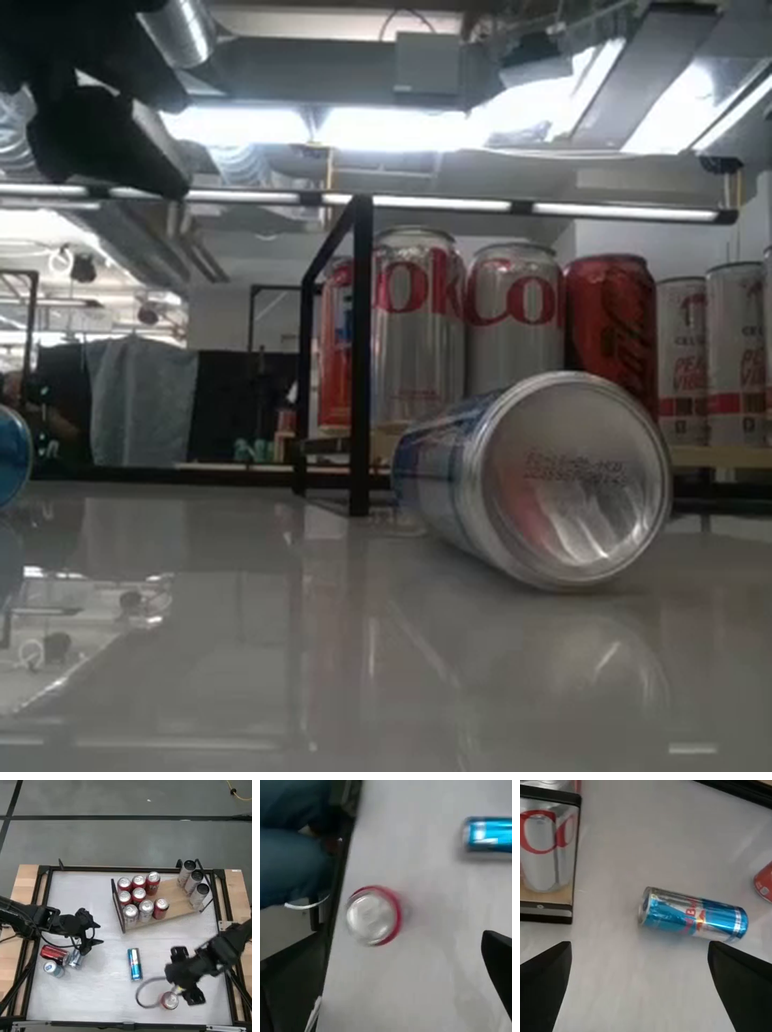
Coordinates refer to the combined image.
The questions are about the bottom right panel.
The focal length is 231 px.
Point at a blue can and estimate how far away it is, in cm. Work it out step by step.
Location: (693, 917)
Endpoints: (640, 905), (747, 928)
Size in the image = √((747 - 640)² + (928 - 905)²) = 109 px
Actual size ≈ 13.8 cm
Distance = focal length × actual size / size in the image = 231 × 13.8 / 109 = 29.2 cm
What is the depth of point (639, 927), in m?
0.32
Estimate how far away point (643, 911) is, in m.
0.30
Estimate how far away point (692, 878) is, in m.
0.38
